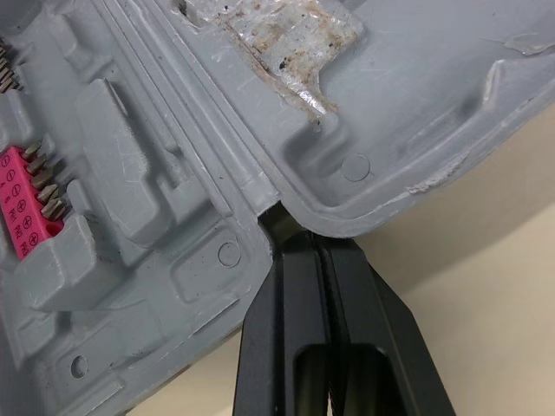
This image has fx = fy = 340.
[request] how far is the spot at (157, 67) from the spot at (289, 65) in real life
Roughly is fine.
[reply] Looks like 2 in.
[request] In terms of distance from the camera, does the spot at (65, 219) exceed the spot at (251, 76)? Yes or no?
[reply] Yes
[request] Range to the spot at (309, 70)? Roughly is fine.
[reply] I'd estimate 4 in.
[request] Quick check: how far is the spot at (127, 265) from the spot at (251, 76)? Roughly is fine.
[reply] They're about 3 in apart.
